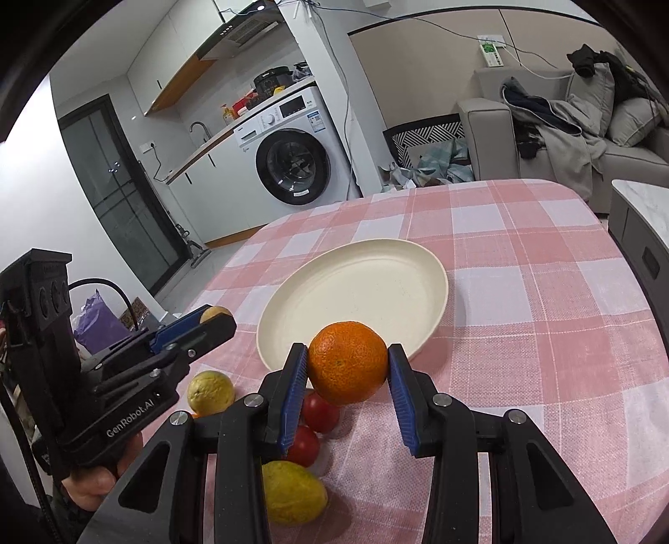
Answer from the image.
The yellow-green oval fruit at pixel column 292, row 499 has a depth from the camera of 10.5 centimeters.
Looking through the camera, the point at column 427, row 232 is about 32.7 centimeters away.
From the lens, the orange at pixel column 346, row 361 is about 10.3 centimeters away.
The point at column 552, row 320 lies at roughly 16.3 centimeters from the camera.
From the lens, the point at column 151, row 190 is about 173.1 centimeters away.
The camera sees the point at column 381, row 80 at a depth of 127.8 centimeters.
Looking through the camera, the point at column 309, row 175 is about 143.4 centimeters away.
